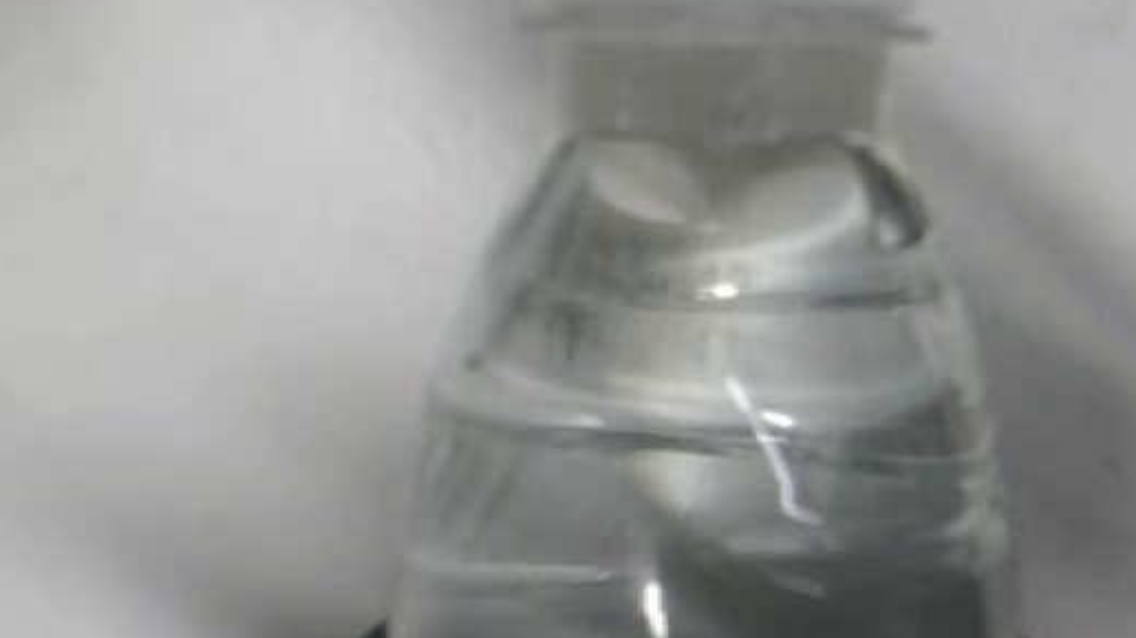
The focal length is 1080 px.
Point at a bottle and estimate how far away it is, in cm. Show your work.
Pixel: (768, 321)
Opposite edges: (429, 448), (993, 448)
Size in pixels = 993 − 429 = 564 px
True size ≈ 6.5 cm
Distance = focal length × true size ÷ size in pixels = 1080 × 6.5 ÷ 564 = 12.4 cm
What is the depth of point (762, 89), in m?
0.114
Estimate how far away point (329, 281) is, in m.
0.117
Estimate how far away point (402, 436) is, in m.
0.123
